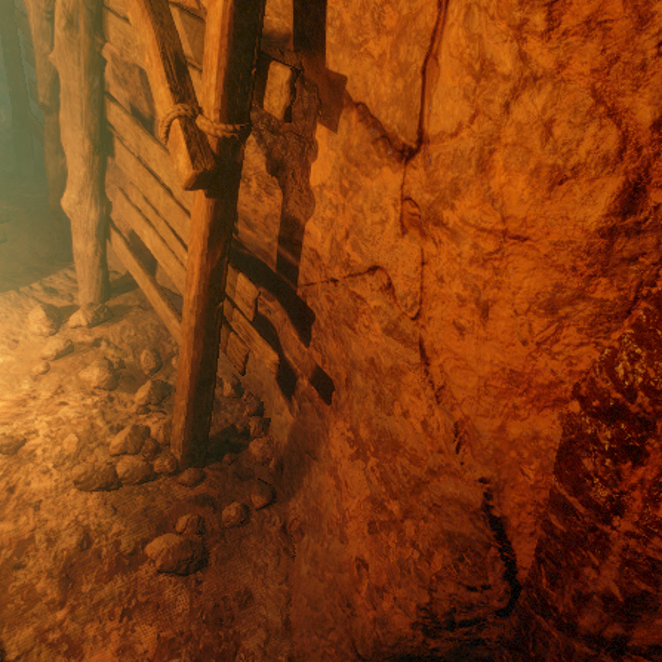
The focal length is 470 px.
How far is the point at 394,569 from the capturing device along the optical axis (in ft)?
9.05

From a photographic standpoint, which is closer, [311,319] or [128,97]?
[311,319]

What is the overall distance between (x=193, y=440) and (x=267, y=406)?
113cm

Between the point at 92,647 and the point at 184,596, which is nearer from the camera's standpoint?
the point at 92,647

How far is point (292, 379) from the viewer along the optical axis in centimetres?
400

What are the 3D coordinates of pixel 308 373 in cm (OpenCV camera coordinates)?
(-18, 34, 376)

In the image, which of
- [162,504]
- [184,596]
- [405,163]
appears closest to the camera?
[405,163]

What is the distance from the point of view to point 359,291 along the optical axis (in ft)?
9.29

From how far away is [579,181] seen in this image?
5.16 ft

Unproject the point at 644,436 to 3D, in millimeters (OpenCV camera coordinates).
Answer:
(1024, 342, 1555)

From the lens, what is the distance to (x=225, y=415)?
16.1 ft

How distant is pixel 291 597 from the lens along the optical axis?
348 cm

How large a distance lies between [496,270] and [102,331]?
4627mm

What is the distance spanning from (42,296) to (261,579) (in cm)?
420

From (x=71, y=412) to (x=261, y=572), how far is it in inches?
87.7

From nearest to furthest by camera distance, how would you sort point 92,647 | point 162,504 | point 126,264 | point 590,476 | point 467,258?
point 590,476 < point 467,258 < point 92,647 < point 162,504 < point 126,264

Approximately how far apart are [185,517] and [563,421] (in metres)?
3.02

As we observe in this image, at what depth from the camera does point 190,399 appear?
3.67 meters

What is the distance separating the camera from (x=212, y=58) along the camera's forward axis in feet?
7.37

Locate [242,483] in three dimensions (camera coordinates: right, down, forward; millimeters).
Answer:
(-790, 1350, 4247)

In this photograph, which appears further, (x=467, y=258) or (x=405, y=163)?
(x=405, y=163)

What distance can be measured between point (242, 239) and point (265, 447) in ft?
6.34

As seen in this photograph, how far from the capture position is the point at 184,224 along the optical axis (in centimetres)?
363
